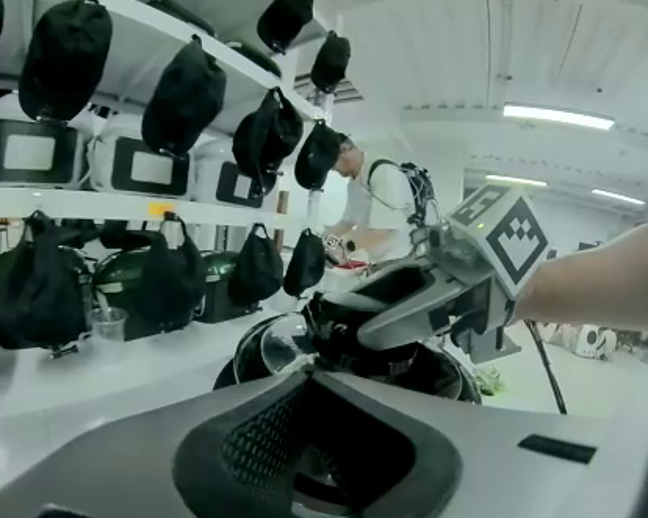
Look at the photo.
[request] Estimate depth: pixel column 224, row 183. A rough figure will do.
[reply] ~76 cm.
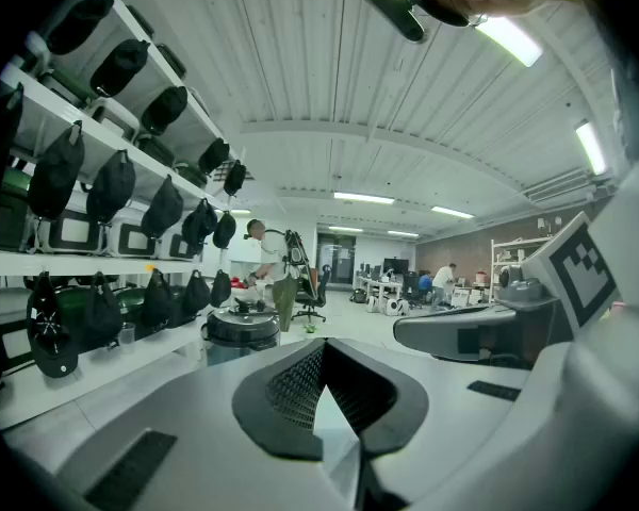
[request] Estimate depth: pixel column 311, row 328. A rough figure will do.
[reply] ~87 cm.
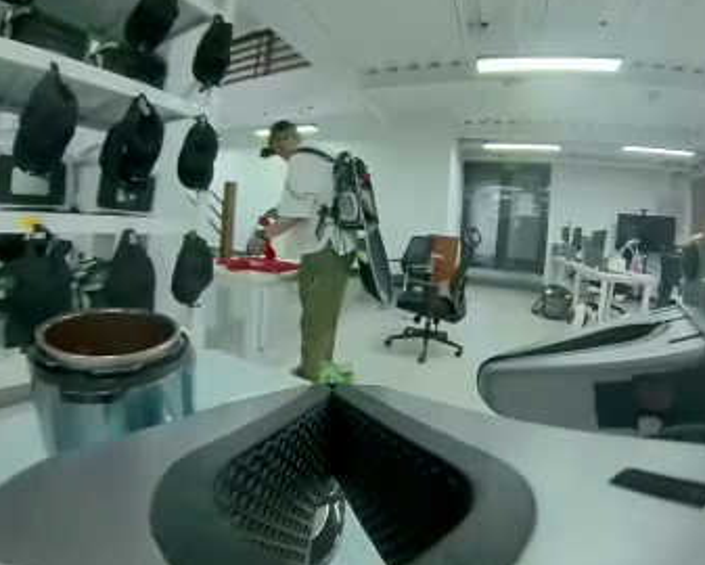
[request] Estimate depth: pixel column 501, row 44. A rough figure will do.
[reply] ~232 cm.
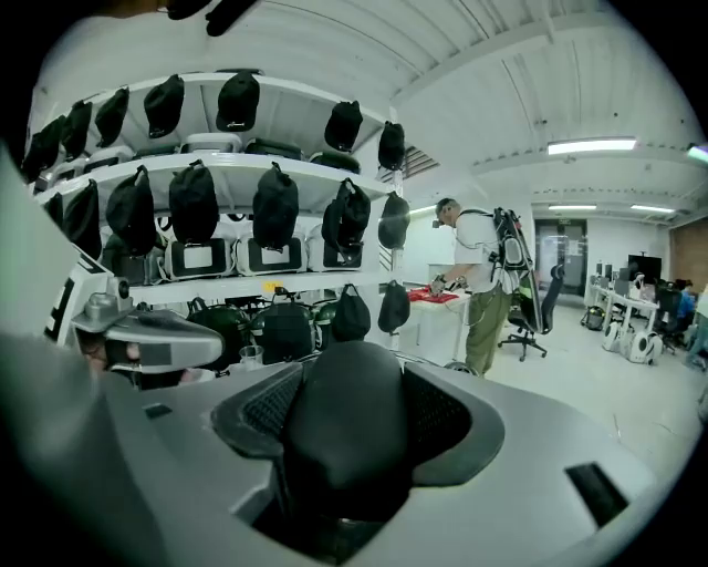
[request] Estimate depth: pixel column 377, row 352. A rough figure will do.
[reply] ~11 cm.
